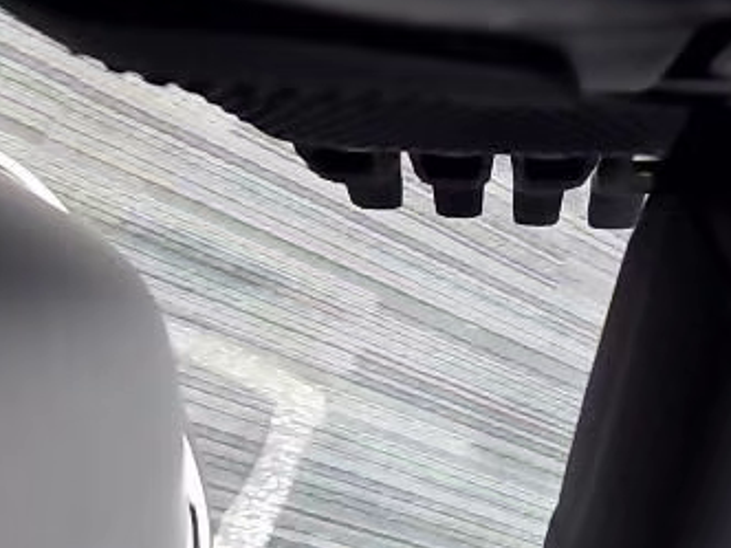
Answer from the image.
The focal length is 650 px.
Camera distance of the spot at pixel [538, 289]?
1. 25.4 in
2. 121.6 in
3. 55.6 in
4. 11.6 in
1
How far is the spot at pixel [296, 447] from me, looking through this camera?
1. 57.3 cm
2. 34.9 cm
1
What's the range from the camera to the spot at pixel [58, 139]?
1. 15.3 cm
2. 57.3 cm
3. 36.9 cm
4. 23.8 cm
2
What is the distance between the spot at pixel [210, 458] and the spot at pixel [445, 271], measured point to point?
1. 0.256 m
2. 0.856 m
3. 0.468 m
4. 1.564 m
1
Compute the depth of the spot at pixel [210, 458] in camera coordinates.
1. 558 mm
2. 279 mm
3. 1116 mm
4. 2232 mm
1
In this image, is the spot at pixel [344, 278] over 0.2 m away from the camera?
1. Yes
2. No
1
